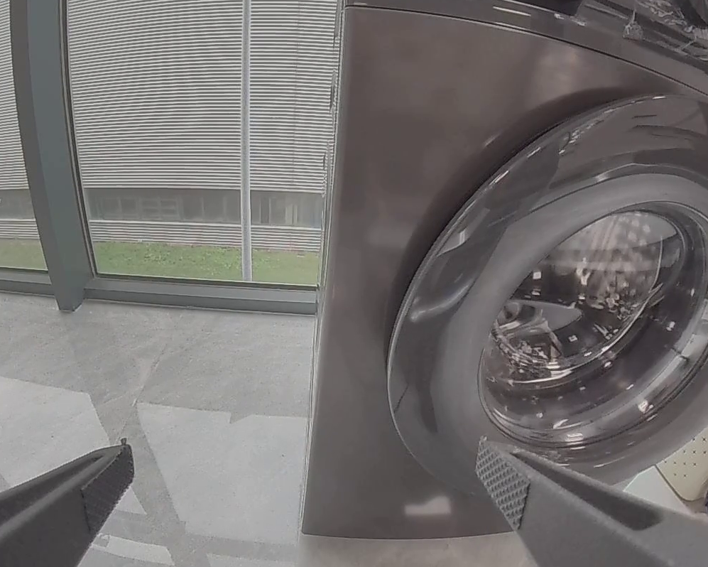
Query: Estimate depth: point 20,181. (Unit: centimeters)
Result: about 86.2 cm
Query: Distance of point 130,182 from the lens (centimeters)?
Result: about 94.9 cm
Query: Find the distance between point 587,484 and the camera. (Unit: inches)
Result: about 2.8 in
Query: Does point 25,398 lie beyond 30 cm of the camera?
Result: yes
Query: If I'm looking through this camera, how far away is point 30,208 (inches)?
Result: about 35.9 in
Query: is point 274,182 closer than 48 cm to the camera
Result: no
